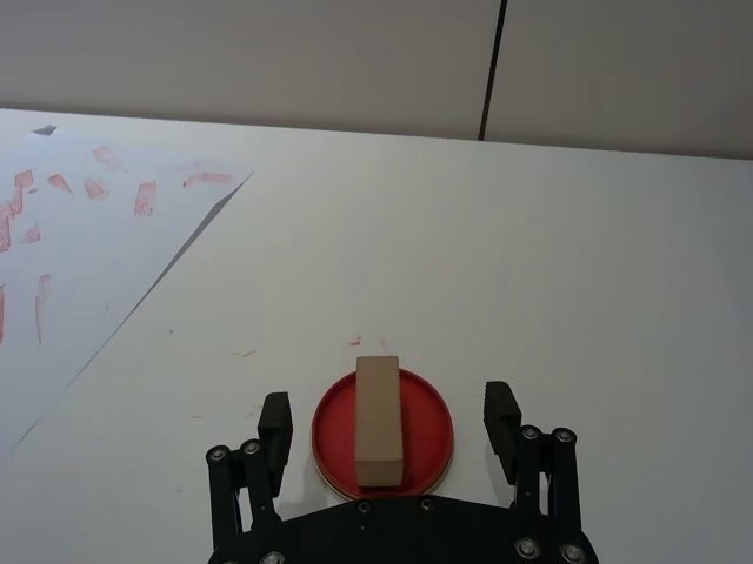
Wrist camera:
What is the real-world size of the small tan wooden block stamp at its longest? Answer in a sentence.
=> Measured along its longest side, the small tan wooden block stamp is about 0.053 meters.
What gripper opening do I need for the small tan wooden block stamp? Answer in a sentence.
=> Edge to edge, the small tan wooden block stamp spans 0.018 meters.
What distance separates the white desk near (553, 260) from the camera? Answer in a sentence.
=> From the viewpoint of this photo, the white desk is 0.291 meters away.
Could you estimate how far the small tan wooden block stamp is from the camera? Answer in a sentence.
=> The estimated depth of the small tan wooden block stamp from the camera is 0.182 meters.
